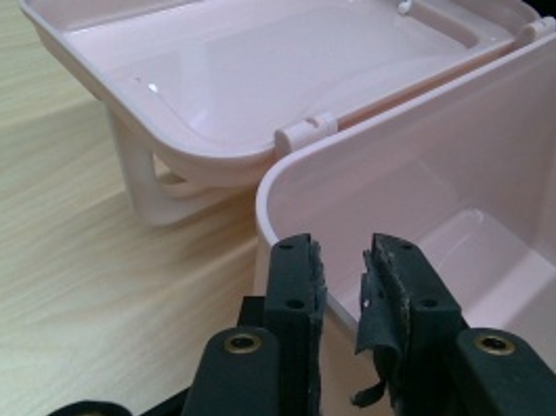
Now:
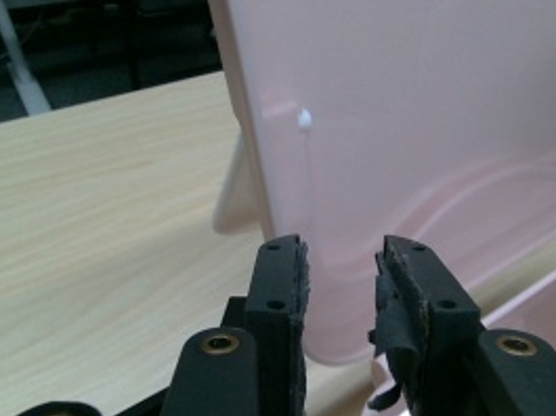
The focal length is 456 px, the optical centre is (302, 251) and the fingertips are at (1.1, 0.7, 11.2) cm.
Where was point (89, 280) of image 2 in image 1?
out of view
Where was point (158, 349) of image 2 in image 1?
[67, 222]
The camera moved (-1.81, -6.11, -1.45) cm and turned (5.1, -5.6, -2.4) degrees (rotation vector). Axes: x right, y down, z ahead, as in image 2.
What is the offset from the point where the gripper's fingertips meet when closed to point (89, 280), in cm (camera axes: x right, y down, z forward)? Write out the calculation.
Match in image 1: out of view, so can't triangulate
Depth ≈ 31.8 cm
Right of the camera ≈ -15.0 cm
Down from the camera ≈ 2.1 cm
Offset = (right, down, depth) - fingertips = (-15.0, 2.1, 31.8) - (1.1, 0.7, 11.2) = (-16.1, 1.4, 20.6) cm
Between the fingers? no
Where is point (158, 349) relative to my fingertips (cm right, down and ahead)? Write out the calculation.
Match in image 1: (67, 222)
Lens distortion: small
Corrected for the turn = (67, 222) rotated by (-5.1, 5.6, 2.4) degrees = (122, 255)
Disparity in y = 255 - 349 = -94 px
Pixels from centre = 255 - 251 = 4 px
Depth = (focal length * move down - pixels from centre * move ahead) / disparity = (456 * (-6.11) - 4 * (-1.45)) / (-94) = (-2786.16 - (-5.8)) / (-94) = -2780.36 / (-94) = 29.6 cm
Right of the camera = (x - centre x) * depth / focal length = (158 - 302) * 29.6 / 456 = -9.3 cm
Down from the camera = (y - centre y) * depth / focal length = (349 - 251) * 29.6 / 456 = 6.4 cm
Offset = (right, down, depth) - fingertips = (-9.3, 6.4, 29.6) - (1.1, 0.7, 11.2) = (-10.4, 5.7, 18.4) cm
Between the fingers? no
